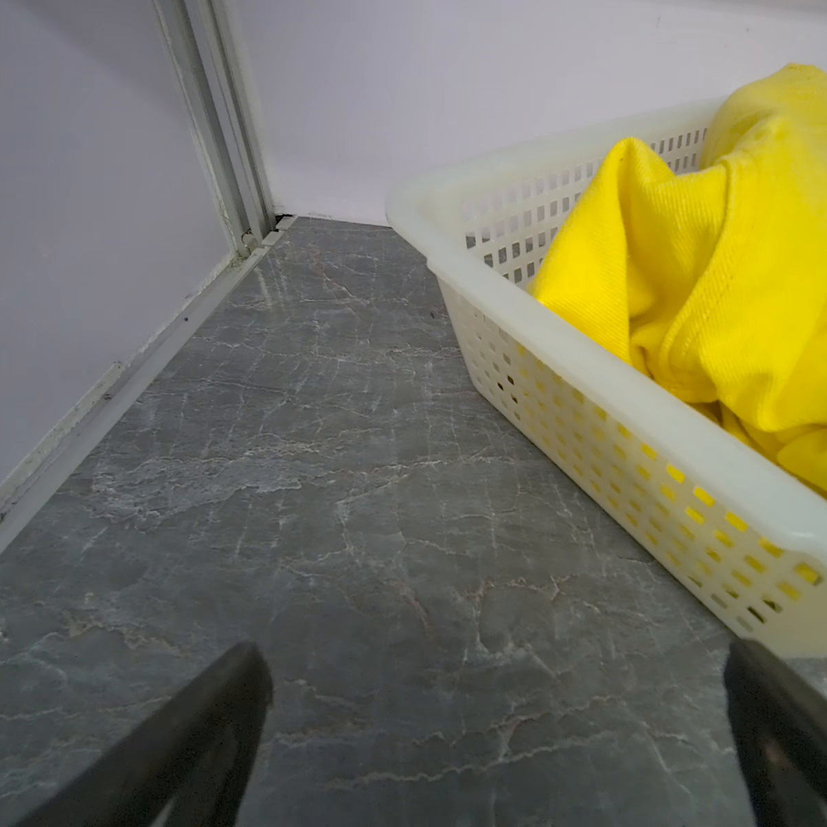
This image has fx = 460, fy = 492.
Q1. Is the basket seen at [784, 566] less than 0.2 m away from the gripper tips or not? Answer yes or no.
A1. Yes.

